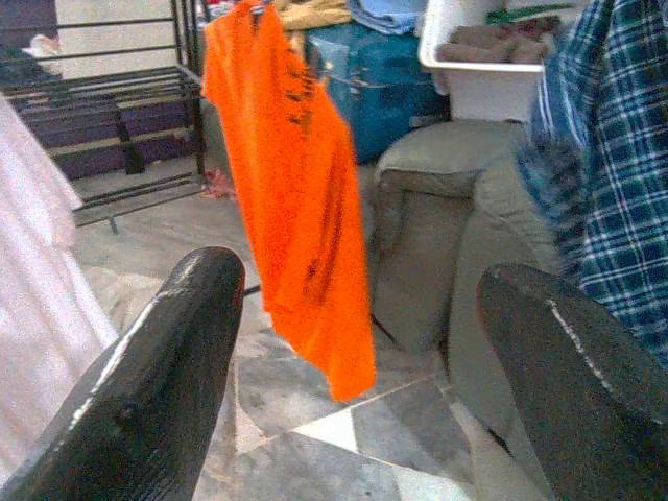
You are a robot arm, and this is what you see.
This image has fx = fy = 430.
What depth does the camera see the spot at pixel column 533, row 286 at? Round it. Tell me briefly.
Depth: 8cm.

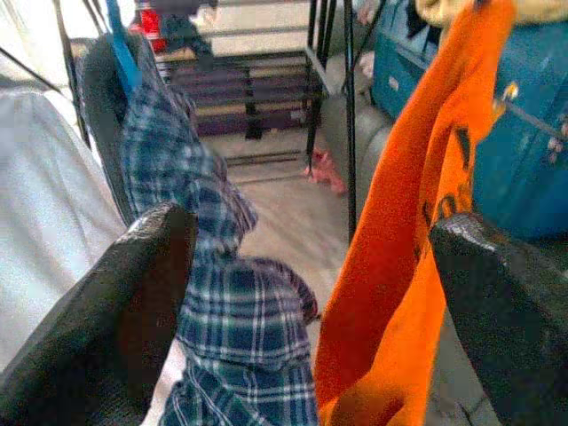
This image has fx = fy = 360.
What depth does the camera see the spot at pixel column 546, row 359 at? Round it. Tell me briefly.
Depth: 6cm.

